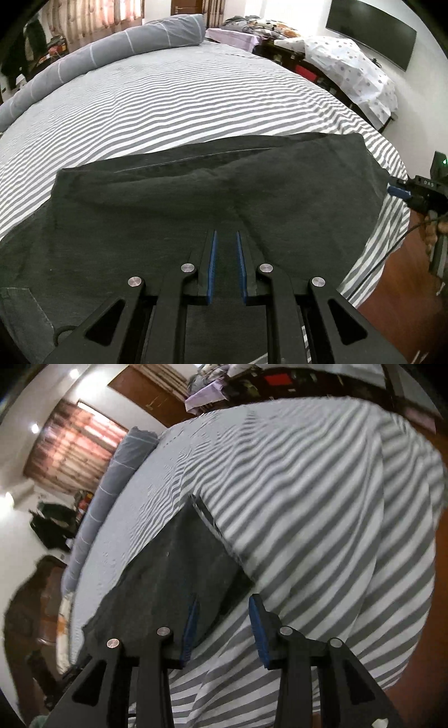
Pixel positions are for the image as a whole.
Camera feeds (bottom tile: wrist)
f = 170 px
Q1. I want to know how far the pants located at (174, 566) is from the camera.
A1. 172 mm

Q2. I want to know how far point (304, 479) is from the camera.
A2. 124 mm

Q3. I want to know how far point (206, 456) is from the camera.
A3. 242 mm

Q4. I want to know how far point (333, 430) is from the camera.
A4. 117 mm

